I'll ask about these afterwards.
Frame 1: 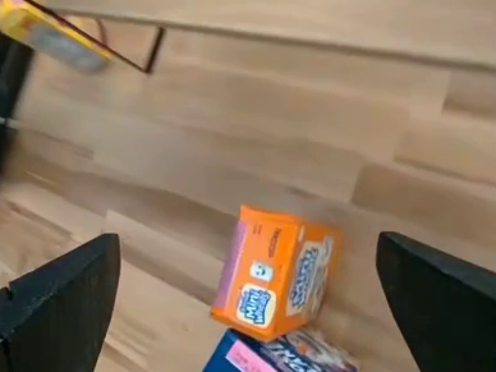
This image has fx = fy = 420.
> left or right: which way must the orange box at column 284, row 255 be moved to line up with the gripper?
Left.
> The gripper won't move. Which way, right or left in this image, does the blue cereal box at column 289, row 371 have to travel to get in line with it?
Left.
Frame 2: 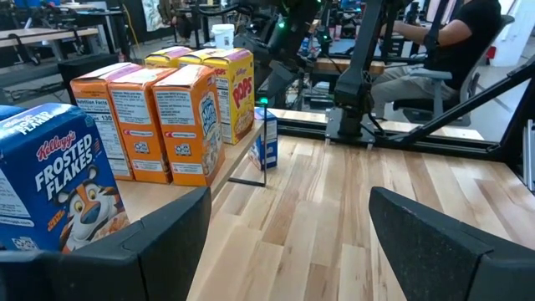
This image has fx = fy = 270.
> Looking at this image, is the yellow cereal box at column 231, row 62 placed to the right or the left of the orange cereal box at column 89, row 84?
Right.
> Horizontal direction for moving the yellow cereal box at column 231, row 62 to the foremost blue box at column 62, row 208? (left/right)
Left.
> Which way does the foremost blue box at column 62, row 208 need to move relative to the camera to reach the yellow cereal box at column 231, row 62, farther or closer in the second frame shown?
Farther.
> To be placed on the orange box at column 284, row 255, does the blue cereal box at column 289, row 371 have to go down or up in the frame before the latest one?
Up.
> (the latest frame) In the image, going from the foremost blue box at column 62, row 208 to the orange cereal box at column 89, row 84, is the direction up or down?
Up.
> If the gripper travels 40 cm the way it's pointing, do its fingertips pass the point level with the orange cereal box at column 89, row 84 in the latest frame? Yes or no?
Yes.
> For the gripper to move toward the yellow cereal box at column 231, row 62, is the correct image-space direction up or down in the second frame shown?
Up.
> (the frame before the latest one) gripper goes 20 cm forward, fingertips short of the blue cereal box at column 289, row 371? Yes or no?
No.
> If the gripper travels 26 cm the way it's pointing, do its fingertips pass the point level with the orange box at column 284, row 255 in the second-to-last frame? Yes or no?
Yes.
